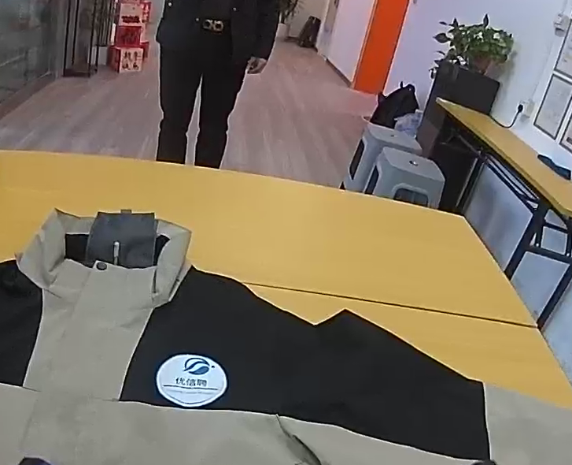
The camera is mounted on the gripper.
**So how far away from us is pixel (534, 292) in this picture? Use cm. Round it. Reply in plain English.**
Close to 210cm.

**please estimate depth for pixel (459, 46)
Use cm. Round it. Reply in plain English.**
The camera is 272cm from pixel (459, 46).

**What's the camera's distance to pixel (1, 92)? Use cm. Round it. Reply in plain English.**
Roughly 305cm from the viewpoint.

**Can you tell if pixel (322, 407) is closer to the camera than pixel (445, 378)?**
yes

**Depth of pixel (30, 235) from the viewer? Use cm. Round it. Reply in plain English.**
68cm.

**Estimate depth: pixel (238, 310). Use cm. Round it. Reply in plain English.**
I'd say 60cm.

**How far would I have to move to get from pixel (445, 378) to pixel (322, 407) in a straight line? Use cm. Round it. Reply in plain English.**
Estimated: 19cm.

